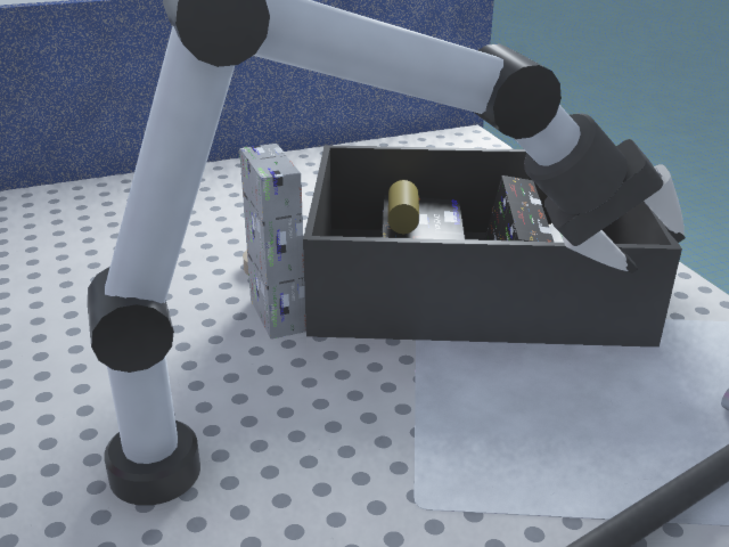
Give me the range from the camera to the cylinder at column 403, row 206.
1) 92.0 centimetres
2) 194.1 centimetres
1
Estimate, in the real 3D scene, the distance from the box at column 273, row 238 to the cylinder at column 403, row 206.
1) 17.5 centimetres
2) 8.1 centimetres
1
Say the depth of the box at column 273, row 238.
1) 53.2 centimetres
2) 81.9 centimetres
2
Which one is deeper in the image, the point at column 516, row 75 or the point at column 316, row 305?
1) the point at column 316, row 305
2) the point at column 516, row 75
1
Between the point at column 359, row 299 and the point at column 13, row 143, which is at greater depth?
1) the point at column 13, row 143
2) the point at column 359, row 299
1
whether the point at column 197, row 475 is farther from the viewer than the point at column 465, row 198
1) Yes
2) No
2
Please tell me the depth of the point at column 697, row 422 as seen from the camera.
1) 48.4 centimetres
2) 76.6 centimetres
2
